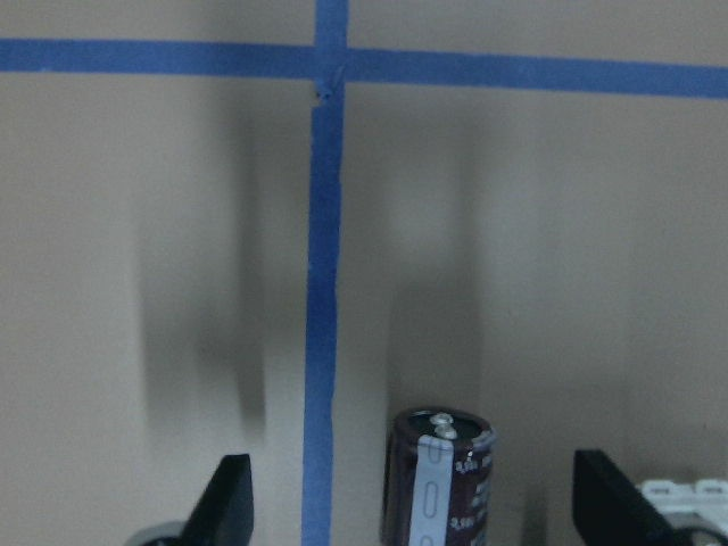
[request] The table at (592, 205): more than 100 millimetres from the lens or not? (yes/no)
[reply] yes
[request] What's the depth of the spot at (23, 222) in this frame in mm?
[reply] 161 millimetres
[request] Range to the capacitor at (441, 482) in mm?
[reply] 141 millimetres
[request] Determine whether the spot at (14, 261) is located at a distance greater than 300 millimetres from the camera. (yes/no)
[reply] no
